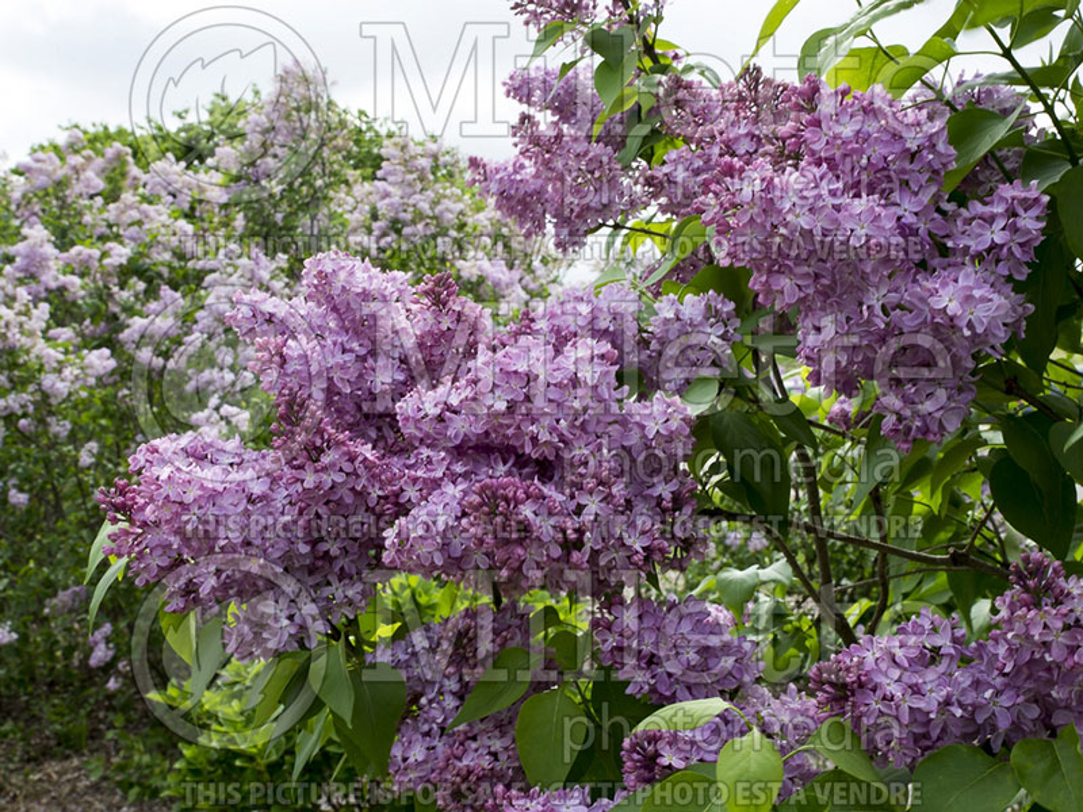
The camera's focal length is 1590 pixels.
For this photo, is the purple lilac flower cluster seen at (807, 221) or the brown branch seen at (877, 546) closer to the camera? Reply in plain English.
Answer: Between the purple lilac flower cluster seen at (807, 221) and the brown branch seen at (877, 546), the one closer to the camera is the purple lilac flower cluster.
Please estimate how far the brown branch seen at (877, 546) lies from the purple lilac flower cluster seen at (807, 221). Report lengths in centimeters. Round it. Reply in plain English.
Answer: The real-world distance between the brown branch seen at (877, 546) and the purple lilac flower cluster seen at (807, 221) is approximately 22 centimeters.
